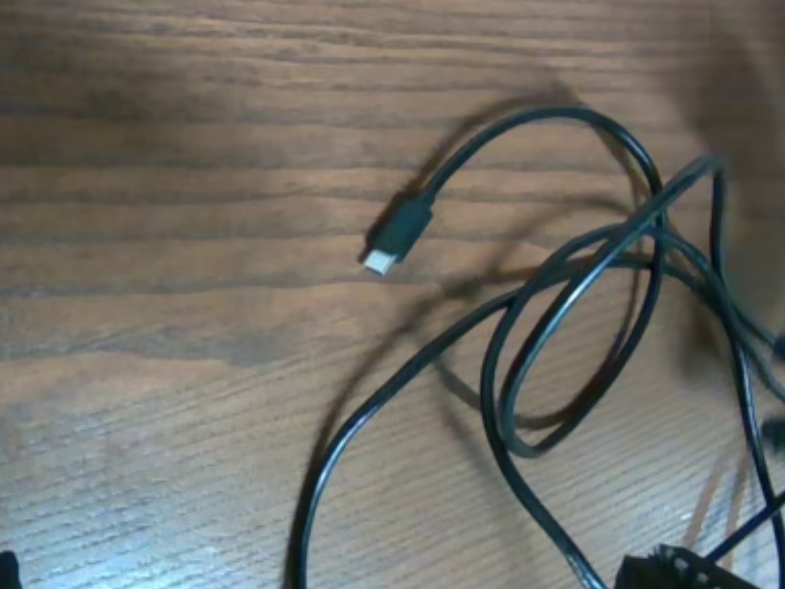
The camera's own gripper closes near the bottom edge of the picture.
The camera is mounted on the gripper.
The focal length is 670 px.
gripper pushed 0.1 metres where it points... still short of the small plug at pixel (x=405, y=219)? yes
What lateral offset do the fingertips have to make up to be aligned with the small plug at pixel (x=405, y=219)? right: 0.027 metres
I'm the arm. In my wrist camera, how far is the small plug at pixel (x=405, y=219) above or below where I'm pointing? up: 0.016 metres
